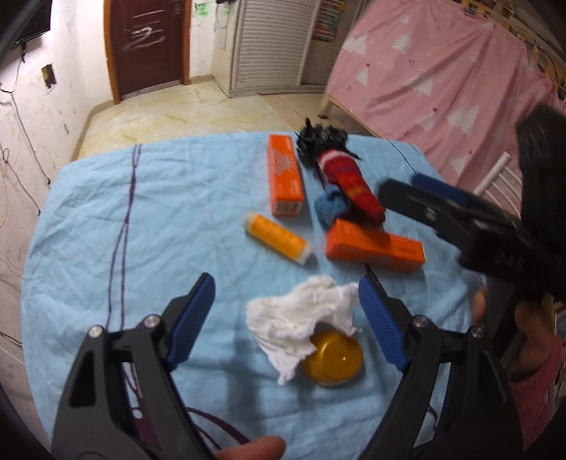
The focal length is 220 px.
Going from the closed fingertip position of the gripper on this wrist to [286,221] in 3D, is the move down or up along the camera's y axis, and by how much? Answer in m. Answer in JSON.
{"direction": "up", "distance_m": 0.037}

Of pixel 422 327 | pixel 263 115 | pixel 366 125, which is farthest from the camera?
pixel 263 115

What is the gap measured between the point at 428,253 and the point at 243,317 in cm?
20.0

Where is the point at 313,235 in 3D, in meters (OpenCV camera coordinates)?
(0.024, 0.010, 0.189)

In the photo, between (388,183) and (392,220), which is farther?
(392,220)

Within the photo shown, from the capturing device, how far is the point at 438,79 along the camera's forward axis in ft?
2.91

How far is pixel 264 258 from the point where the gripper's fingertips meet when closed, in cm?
4.2

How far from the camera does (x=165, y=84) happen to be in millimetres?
1762

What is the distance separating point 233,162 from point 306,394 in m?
0.22

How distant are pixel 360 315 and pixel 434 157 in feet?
4.49

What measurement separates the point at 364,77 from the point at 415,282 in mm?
1650

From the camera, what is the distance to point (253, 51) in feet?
4.85

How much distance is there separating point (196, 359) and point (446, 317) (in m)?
0.22

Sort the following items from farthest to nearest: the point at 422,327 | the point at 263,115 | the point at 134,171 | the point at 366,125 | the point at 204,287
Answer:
the point at 263,115 > the point at 366,125 > the point at 134,171 > the point at 204,287 > the point at 422,327

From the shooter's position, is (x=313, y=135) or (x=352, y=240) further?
(x=313, y=135)

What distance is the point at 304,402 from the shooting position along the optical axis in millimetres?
109

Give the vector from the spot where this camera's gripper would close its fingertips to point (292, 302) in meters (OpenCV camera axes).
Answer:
(0.004, 0.015, 0.001)

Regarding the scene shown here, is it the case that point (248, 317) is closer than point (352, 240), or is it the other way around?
point (248, 317)

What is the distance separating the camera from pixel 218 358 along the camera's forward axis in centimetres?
11.8

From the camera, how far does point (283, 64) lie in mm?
1732

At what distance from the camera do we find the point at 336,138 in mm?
204

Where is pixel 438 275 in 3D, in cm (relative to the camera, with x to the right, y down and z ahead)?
(16.4, 5.6, 19.0)

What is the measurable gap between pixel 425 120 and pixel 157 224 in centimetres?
150.4

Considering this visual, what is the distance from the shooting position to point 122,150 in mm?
201

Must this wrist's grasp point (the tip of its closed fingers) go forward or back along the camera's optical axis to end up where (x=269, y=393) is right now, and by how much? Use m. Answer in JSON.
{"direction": "back", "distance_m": 0.020}

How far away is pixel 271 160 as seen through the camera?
20.2 cm

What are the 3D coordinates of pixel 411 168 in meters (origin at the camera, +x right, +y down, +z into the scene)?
(0.192, -0.084, 0.289)
